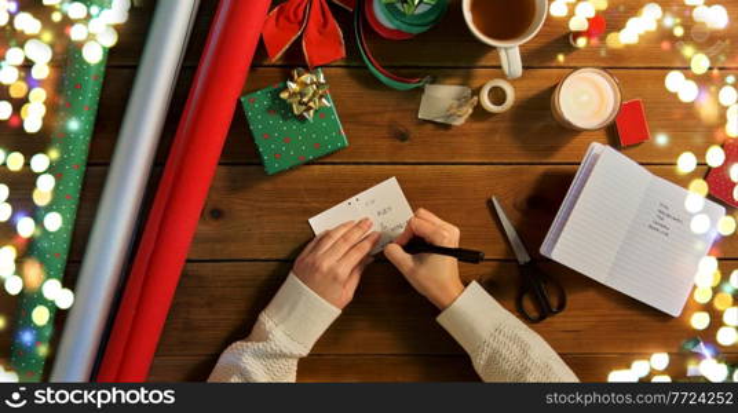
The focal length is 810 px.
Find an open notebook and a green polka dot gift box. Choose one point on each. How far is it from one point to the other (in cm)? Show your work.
Open notebook: pixel (631, 230), depth ~ 92.7 cm
Green polka dot gift box: pixel (291, 130), depth ~ 92.1 cm
Offset in the image plane ~ 40.4 cm
Depth offset = 92.7 - 92.1 = 0.6 cm
Straight-line distance = sqrt(offset in the image plane**2 + depth offset**2) = sqrt(40.4**2 + 0.6**2) = 40.4 cm
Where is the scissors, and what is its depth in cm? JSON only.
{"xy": [532, 278], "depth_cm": 92.9}
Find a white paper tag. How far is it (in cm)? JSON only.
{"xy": [372, 208], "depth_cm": 93.5}
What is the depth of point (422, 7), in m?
0.911
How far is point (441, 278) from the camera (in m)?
0.908
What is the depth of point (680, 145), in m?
0.948
